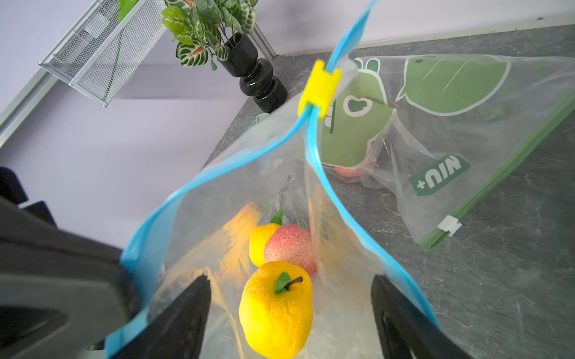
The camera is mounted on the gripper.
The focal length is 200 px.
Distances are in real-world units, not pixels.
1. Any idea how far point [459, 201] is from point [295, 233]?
The direct distance between point [459, 201] and point [295, 233] works out to 173 mm.
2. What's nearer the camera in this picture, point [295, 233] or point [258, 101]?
Point [295, 233] and point [258, 101] differ in depth, and the closer of them is point [295, 233].
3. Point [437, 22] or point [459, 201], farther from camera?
Of point [437, 22] and point [459, 201], the one sitting further away is point [437, 22].
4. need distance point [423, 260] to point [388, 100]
The distance from point [423, 260] to point [388, 100] is 203 mm.
